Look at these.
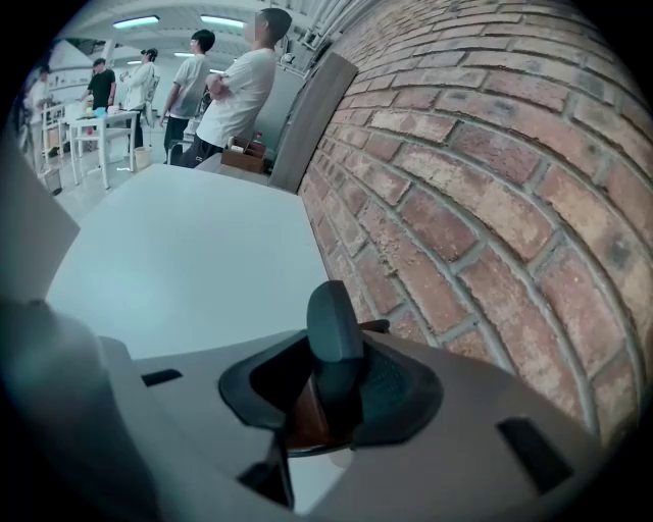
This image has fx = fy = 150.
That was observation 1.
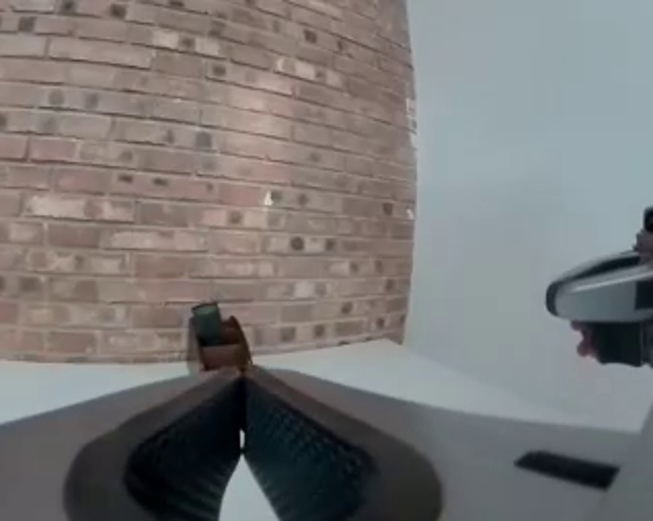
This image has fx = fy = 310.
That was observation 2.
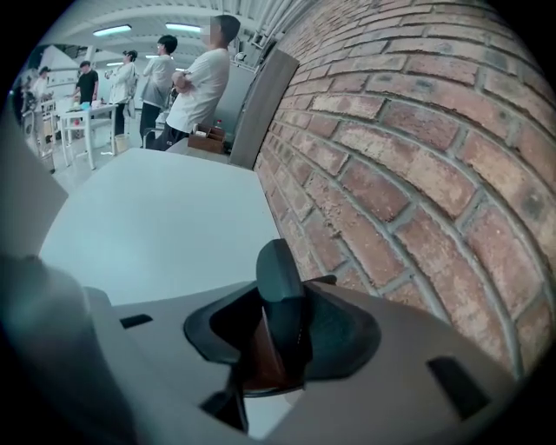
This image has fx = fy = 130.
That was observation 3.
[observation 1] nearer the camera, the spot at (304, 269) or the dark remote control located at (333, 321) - the dark remote control located at (333, 321)
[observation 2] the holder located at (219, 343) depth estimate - 0.585 m
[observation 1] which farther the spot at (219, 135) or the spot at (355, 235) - the spot at (219, 135)
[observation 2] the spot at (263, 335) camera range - 0.782 m
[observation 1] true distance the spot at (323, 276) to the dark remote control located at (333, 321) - 0.271 m
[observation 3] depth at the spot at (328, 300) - 0.067 m
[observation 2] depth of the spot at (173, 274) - 0.629 m
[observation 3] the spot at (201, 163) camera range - 0.480 m
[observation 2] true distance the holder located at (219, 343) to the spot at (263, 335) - 0.206 m
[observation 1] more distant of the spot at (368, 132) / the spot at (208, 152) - the spot at (208, 152)
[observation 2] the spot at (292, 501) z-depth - 0.089 m
